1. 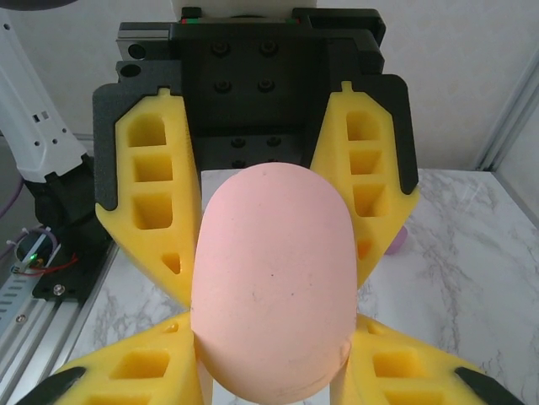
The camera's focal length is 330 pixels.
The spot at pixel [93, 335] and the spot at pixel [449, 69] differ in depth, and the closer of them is the spot at pixel [93, 335].
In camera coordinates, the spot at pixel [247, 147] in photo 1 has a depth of 148mm.
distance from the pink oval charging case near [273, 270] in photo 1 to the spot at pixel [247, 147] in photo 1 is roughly 81mm
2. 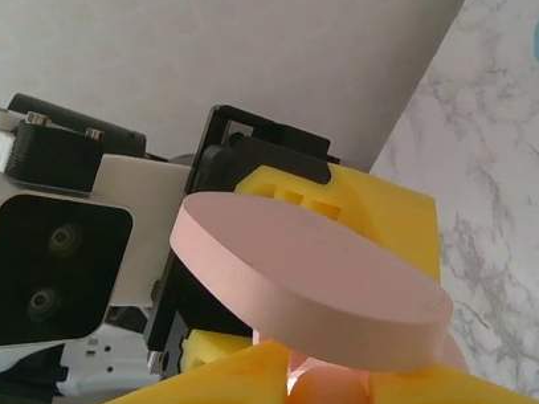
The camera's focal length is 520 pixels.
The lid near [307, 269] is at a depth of 81mm.
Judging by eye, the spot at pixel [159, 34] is 641mm from the camera.
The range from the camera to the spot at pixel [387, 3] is 677mm.
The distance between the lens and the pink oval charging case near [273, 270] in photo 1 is 79mm.
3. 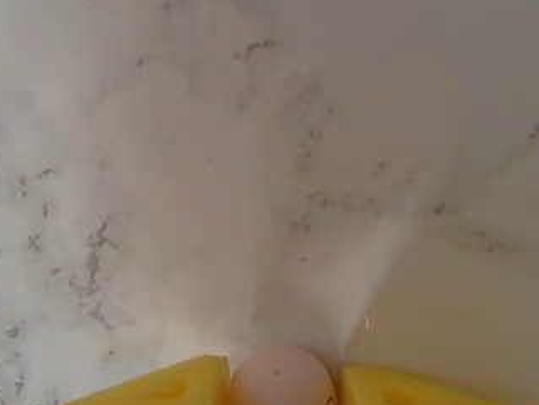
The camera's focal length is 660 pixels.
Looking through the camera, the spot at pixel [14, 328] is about 120mm away.
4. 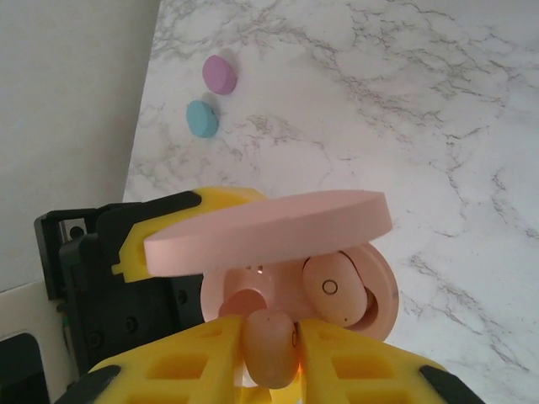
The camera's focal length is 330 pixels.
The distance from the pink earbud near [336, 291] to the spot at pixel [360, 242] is 29mm.
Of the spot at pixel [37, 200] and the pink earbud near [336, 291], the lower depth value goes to the pink earbud near [336, 291].
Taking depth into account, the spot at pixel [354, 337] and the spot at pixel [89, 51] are 701mm apart.
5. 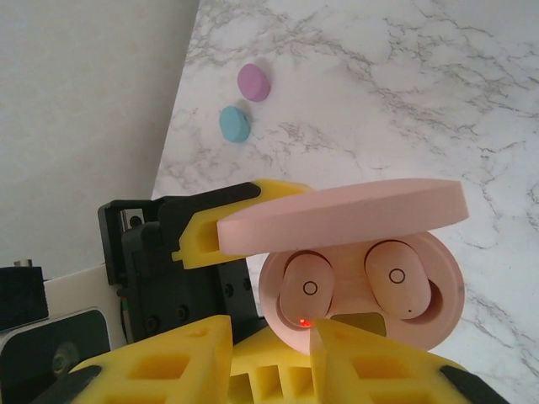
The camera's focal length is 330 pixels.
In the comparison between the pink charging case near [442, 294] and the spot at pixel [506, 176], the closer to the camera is the pink charging case near [442, 294].
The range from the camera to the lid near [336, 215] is 65mm.
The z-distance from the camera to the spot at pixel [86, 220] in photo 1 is 442mm.
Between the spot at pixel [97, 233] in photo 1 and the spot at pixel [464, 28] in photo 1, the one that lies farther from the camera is the spot at pixel [464, 28] in photo 1.
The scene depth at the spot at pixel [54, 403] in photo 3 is 127mm.
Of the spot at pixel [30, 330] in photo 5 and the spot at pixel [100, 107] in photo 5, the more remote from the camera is the spot at pixel [100, 107] in photo 5.
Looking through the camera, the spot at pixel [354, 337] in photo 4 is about 76mm away.
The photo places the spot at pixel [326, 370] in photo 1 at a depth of 74mm.
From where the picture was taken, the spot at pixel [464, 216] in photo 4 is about 303mm away.
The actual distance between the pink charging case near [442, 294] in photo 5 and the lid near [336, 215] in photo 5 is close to 48mm.
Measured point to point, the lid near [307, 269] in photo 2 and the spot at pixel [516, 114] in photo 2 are 495mm apart.
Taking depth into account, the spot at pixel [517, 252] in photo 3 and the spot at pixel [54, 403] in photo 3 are 93mm apart.
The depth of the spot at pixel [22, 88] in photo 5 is 523mm.
